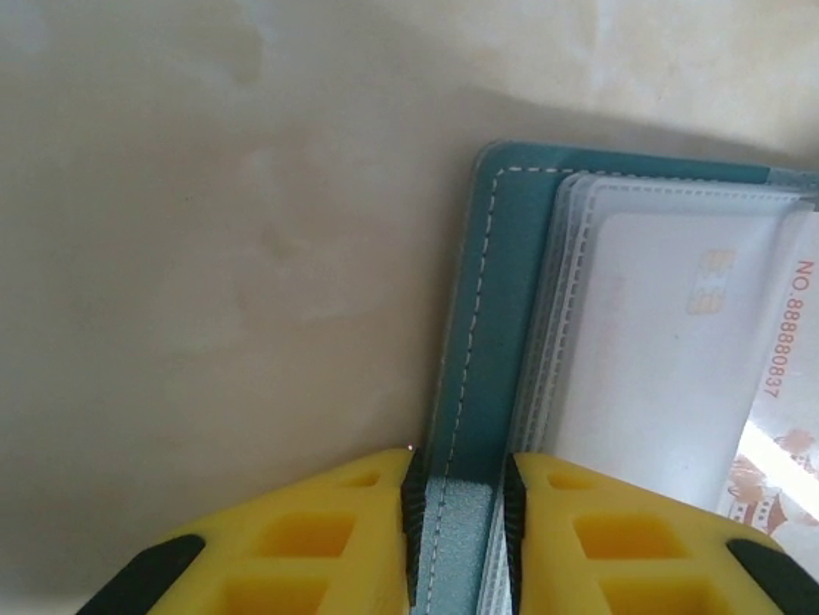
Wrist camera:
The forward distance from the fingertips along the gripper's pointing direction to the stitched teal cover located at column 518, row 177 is 0.009 m.
